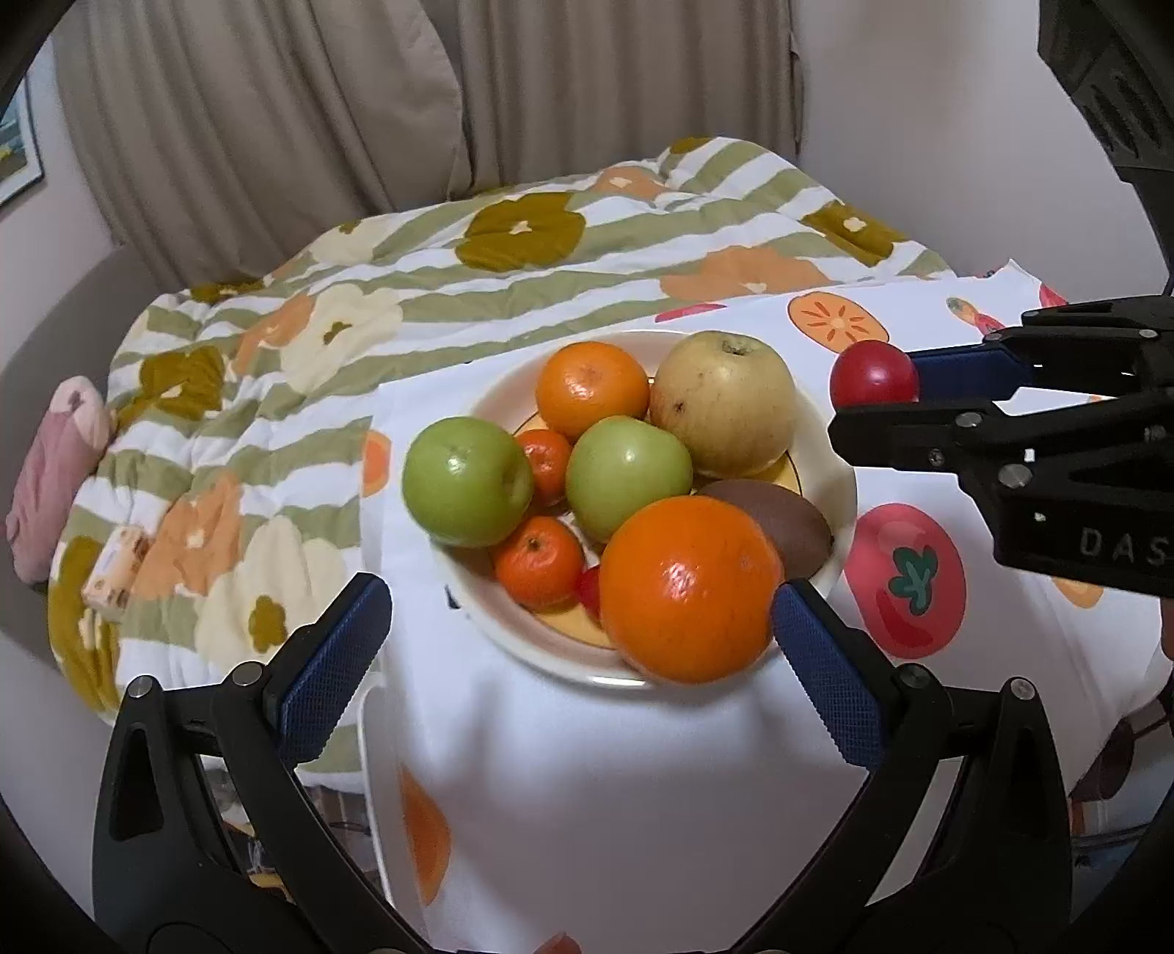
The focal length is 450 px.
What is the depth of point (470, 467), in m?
0.16
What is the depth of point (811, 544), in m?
0.16
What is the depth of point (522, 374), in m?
0.25
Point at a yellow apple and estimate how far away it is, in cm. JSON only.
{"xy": [723, 412], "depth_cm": 18.2}
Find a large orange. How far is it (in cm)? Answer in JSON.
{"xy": [690, 588], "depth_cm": 11.6}
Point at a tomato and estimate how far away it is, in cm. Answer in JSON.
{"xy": [874, 371], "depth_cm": 11.5}
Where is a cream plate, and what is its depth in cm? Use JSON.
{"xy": [844, 485], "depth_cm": 17.7}
